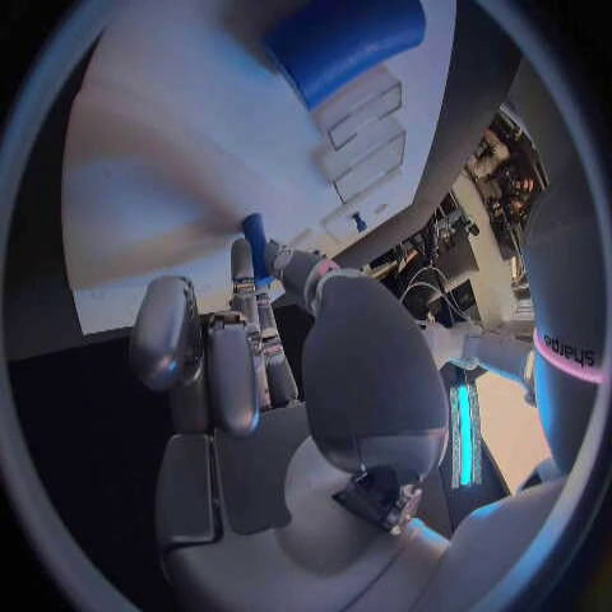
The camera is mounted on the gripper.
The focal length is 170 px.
<question>Say how much deeper the peg near (x=255, y=246) sits than the point at (x=347, y=117).</question>
<answer>3.8 centimeters</answer>
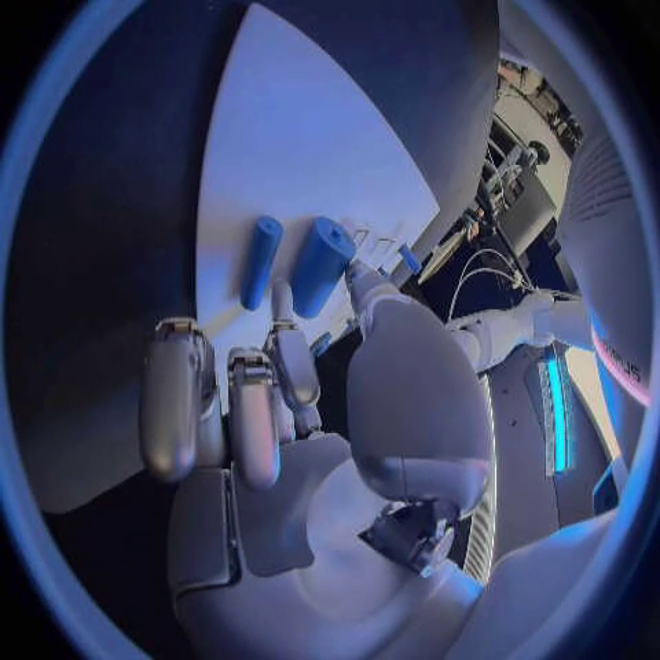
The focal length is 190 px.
<question>Say how much deeper the point at (x=444, y=248) sits than the thicker cylinder near (x=319, y=264).</question>
<answer>133.2 centimeters</answer>
